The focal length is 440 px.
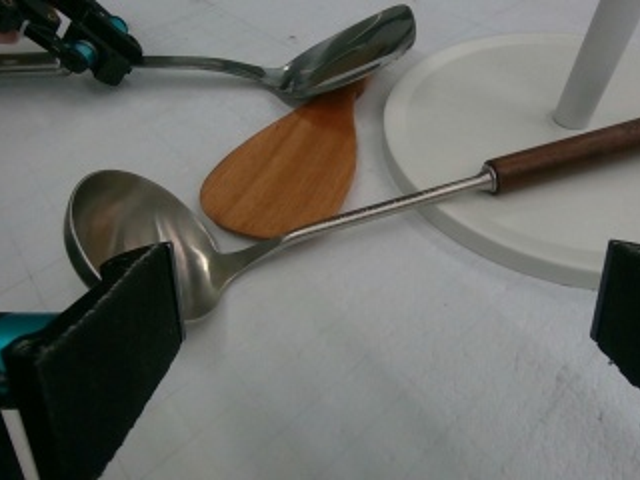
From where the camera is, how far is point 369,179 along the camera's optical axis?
0.233 meters

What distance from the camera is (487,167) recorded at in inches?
7.80

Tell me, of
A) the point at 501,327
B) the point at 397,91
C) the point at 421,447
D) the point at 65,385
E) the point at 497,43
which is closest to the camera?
the point at 65,385

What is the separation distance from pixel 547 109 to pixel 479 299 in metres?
0.132

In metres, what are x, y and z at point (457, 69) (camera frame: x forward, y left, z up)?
(0.277, -0.089, 0.111)

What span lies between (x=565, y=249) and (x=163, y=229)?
0.566 ft

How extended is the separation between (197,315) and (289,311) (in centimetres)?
3.8

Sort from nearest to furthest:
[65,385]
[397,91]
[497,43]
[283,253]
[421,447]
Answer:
[65,385] → [421,447] → [283,253] → [397,91] → [497,43]

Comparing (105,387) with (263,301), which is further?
(263,301)

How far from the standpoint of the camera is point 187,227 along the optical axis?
0.200 m

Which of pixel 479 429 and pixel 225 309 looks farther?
pixel 225 309

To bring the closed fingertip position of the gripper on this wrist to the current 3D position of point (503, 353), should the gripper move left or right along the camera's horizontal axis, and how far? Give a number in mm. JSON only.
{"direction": "right", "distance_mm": 57}

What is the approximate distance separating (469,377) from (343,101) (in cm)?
18.2

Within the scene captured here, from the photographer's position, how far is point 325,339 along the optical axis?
17.7 cm

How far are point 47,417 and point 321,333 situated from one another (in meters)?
0.129

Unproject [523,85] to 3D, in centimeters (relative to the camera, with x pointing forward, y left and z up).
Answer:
(25.8, -12.4, 9.5)

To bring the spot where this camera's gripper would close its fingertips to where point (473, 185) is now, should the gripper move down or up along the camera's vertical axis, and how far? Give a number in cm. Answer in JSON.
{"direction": "up", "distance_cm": 3.2}

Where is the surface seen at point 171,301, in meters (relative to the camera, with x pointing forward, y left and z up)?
(0.087, 0.029, -0.012)

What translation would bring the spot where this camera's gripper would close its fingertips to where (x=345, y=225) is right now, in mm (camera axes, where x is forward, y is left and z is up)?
(84, 3, 13)

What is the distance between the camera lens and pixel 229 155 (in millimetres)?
245

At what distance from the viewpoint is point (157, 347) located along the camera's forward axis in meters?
0.081

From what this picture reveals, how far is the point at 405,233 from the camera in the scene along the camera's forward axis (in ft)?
0.680

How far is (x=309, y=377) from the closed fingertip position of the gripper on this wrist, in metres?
0.074

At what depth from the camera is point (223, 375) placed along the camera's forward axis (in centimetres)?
17.1

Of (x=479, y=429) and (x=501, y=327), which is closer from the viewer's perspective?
(x=479, y=429)

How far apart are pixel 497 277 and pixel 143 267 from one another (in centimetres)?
15.5

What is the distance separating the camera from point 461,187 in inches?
7.77
